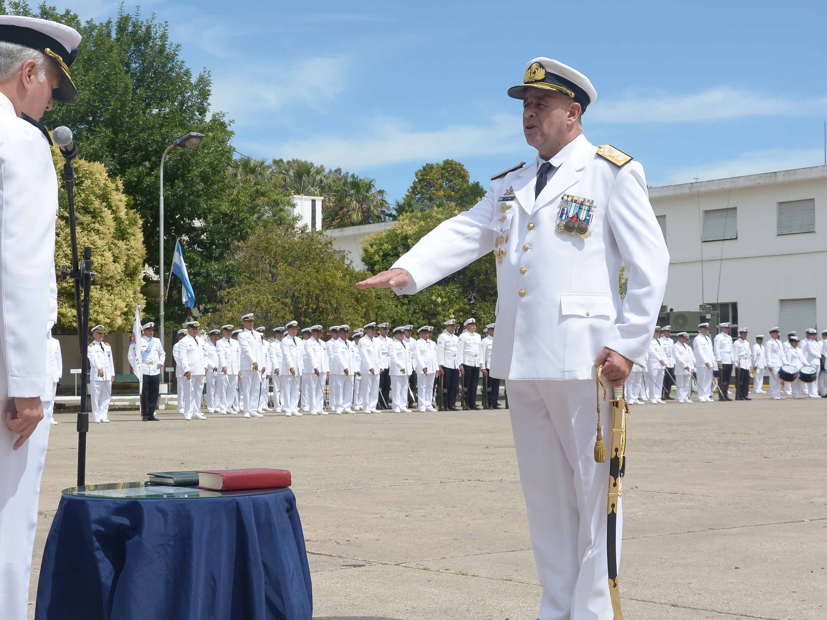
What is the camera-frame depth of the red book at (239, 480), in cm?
414.5
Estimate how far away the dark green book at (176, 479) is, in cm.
457.0
